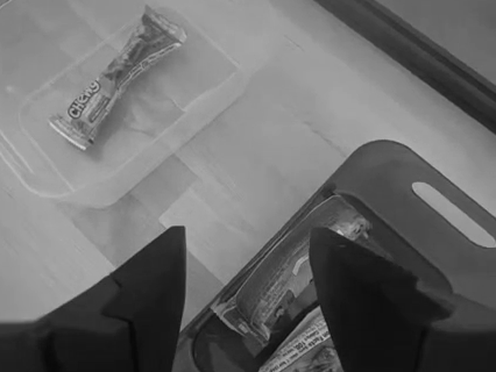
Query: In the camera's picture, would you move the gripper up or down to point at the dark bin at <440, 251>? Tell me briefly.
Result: Down, as the camera sees it.
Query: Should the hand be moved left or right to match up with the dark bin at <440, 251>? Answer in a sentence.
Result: That's right.
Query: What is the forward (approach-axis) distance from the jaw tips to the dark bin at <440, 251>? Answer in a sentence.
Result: The dark bin at <440, 251> is 0.140 m ahead.
